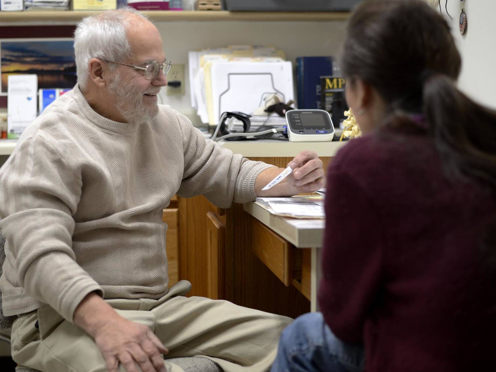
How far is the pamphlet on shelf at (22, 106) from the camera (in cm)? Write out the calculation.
Edges: (18, 74), (17, 138)
Physical span ≈ 27.2 cm
Apparent span = √((18 − 17)² + (138 − 74)²) = 64 px
Focal length ≈ 620 px
Distance = focal length × physical span / apparent span = 620 × 27.2 / 64 = 263.5 cm
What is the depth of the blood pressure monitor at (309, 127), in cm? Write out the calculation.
Edges: (286, 127), (333, 126)
Physical span ≈ 14.4 cm
Apparent span = √((333 − 286)² + (127 − 126)²) = 47 px
Distance = focal length × physical span / apparent span = 620 × 14.4 / 47 = 190.0 cm
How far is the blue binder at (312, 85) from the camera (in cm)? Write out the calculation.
Edges: (314, 56), (314, 108)
Physical span ≈ 22.9 cm
Apparent span = 108 − 56 = 52 px
Distance = focal length × physical span / apparent span = 620 × 22.9 / 52 = 273.0 cm
